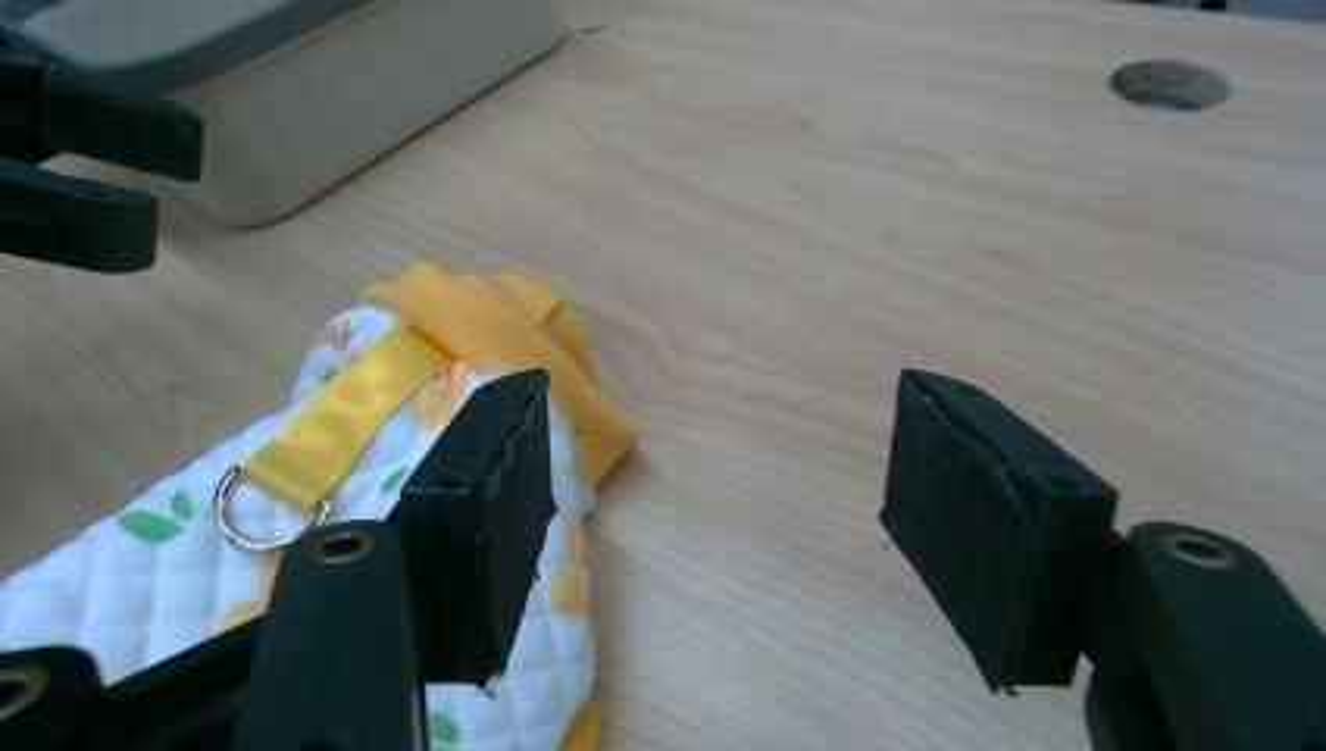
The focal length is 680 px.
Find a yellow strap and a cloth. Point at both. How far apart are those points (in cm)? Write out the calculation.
Yellow strap: at (304, 461), depth ≈ 15.9 cm
Cloth: at (145, 586), depth ≈ 14.3 cm
Offset across the image ≈ 3.6 cm
Depth offset = 15.9 − 14.3 = 1.6 cm
Distance = √(offset across the image² + depth offset²) = √(3.6² + 1.6²) = 3.9 cm
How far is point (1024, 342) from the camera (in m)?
0.233
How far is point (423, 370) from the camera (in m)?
0.178
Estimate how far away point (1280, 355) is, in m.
0.216
